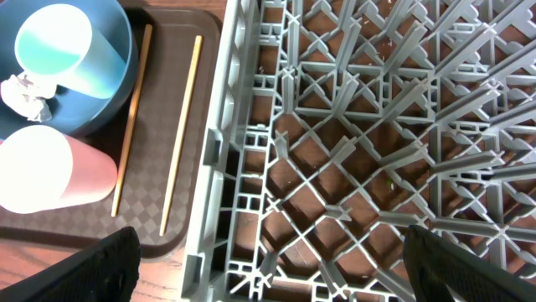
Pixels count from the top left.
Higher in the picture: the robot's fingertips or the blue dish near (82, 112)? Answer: The blue dish near (82, 112) is higher in the picture.
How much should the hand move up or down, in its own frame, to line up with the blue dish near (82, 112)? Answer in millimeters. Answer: Shift 25 mm down.
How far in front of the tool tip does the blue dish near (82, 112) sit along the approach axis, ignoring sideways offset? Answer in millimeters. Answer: It's 246 mm.
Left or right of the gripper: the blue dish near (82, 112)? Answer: My answer: left.
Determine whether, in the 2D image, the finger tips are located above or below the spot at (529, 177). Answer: The finger tips appear below the spot at (529, 177) in the 2D image.
